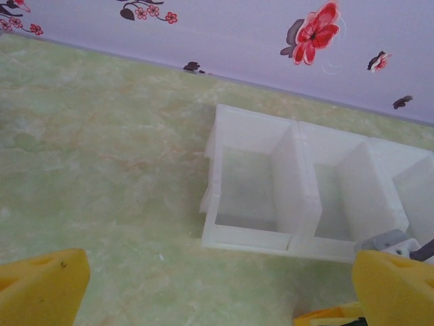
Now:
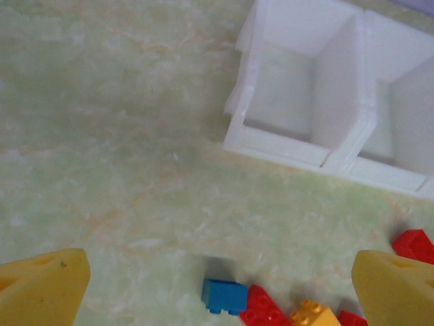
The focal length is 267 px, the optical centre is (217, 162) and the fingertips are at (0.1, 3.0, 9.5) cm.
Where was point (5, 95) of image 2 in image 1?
[12, 221]
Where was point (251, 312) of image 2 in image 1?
out of view
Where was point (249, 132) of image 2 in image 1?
[221, 229]
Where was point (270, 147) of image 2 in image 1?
[241, 239]
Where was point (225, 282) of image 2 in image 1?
out of view
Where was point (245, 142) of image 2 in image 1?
[219, 238]
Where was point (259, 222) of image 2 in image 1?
[241, 309]
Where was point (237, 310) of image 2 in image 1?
out of view
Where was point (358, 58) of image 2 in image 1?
[299, 159]
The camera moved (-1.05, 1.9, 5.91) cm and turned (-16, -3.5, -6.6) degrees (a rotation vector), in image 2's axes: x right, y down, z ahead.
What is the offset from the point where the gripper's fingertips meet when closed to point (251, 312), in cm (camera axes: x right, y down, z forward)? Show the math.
Same point in image 1: out of view, so can't triangulate
Depth ≈ 22.9 cm
Right of the camera ≈ 3.0 cm
Down from the camera ≈ 13.0 cm
From the fingertips = (right, down, depth) - fingertips = (3.0, 13.0, 22.9) - (0.1, 3.0, 9.5) = (2.9, 10.0, 13.4) cm
Between the fingers? no
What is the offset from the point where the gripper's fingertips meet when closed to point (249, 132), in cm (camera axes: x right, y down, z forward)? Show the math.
Same point in image 1: (221, 229)
Lens distortion: small
With the camera's turn undone = (221, 229) rotated by (16, 3.5, 6.6) degrees = (234, 154)
Disparity in y = 154 - 132 = 22 px
Pixels from centre = 154 - 162 = -8 px
Depth = (focal length × move down - pixels from centre × move ahead) / disparity = (267 × 1.9 - (-8) × 5.91) / 22 = (507.3 - (-47.28)) / 22 = 554.58 / 22 = 25.2 cm
Right of the camera = (x - centre x) × depth / focal length = (249 - 217) × 25.2 / 267 = 3.0 cm
Down from the camera = (y - centre y) × depth / focal length = (132 - 162) × 25.2 / 267 = -2.8 cm
From the fingertips = (right, down, depth) - fingertips = (3.0, -2.8, 25.2) - (0.1, 3.0, 9.5) = (2.9, -5.8, 15.7) cm
Between the fingers? no
